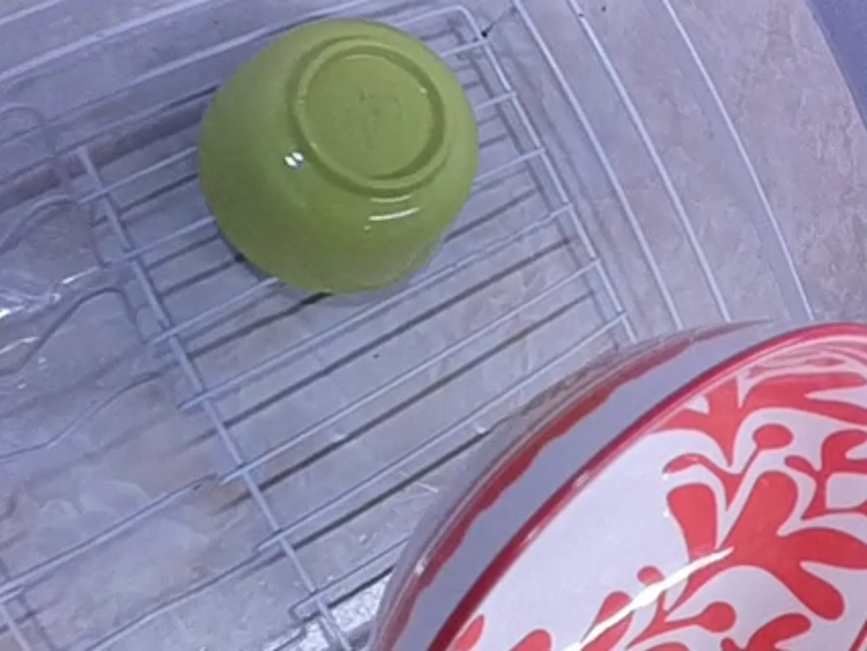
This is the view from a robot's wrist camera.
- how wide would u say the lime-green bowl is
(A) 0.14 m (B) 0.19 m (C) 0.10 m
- C
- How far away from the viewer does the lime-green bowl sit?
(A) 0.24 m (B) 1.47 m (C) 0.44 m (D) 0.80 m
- A
